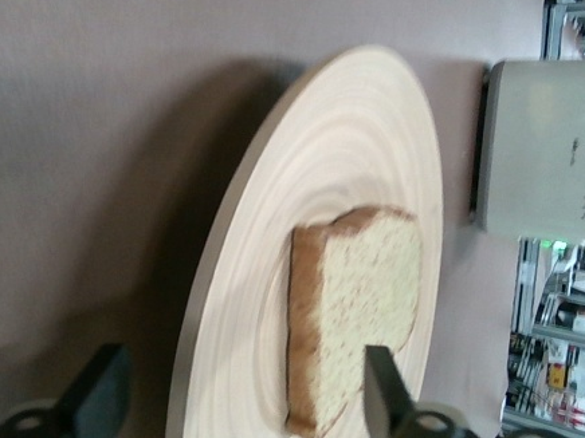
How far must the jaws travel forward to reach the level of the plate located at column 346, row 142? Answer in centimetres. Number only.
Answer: 11.4
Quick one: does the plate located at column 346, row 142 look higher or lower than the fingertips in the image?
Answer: higher
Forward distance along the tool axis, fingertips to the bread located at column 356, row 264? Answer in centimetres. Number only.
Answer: 11.1
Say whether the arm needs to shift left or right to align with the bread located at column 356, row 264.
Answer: right
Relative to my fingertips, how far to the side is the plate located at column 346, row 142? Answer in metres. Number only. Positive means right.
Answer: +0.046
